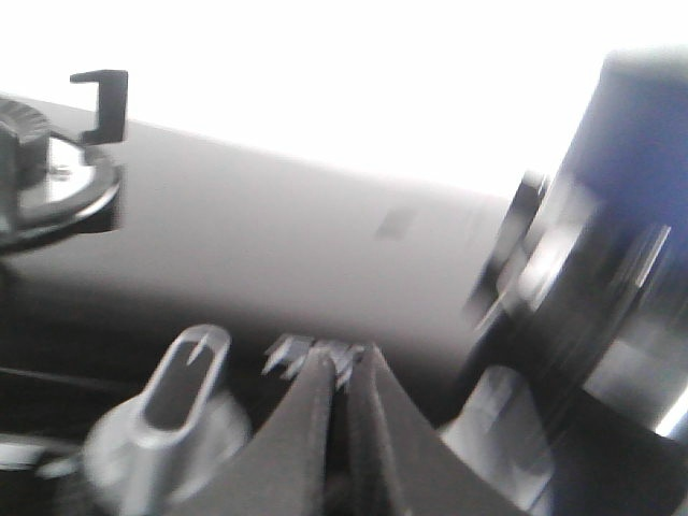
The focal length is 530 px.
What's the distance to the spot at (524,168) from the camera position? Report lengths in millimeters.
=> 588 mm
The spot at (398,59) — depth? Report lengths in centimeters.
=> 53 cm
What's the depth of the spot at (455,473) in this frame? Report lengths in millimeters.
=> 62 mm
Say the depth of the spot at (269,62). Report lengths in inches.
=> 21 in
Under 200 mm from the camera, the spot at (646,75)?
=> No
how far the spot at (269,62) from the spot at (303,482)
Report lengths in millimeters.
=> 516 mm
